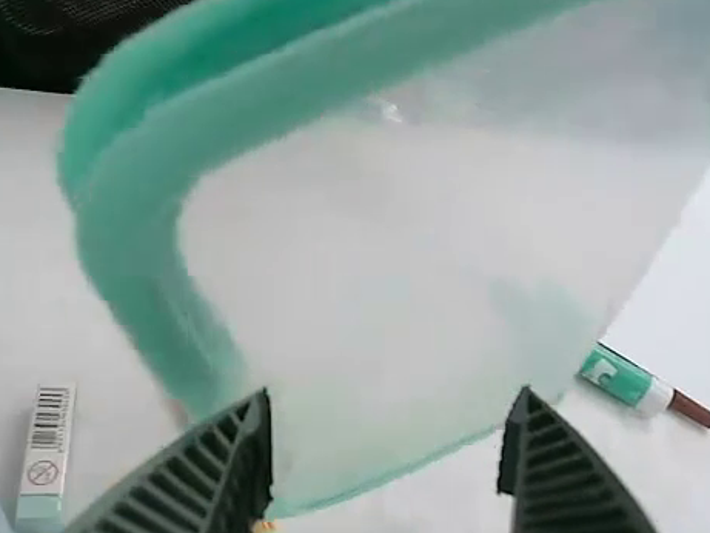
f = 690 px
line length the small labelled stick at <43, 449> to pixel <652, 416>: 0.276 m
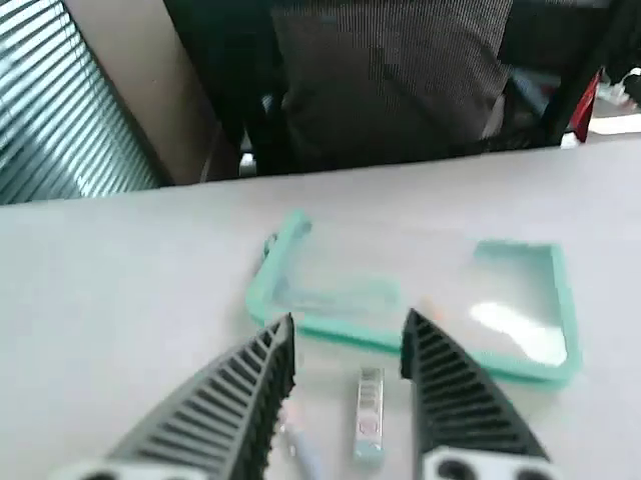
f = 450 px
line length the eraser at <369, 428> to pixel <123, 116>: 0.947 m
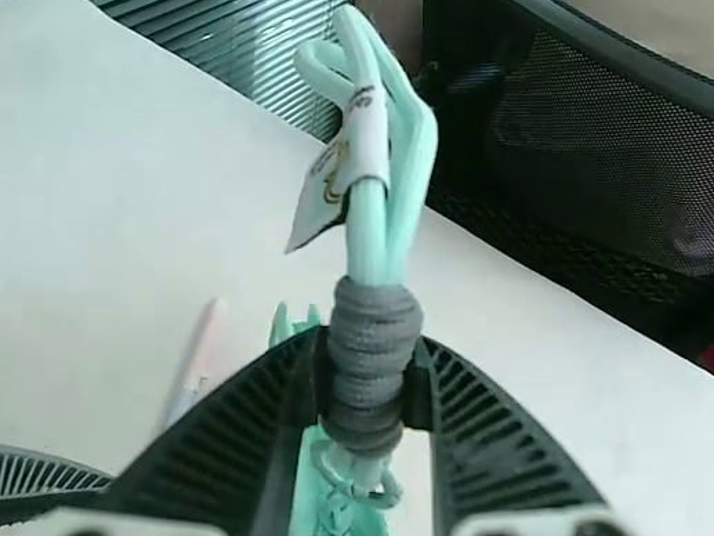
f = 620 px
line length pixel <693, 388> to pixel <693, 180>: 0.198 m
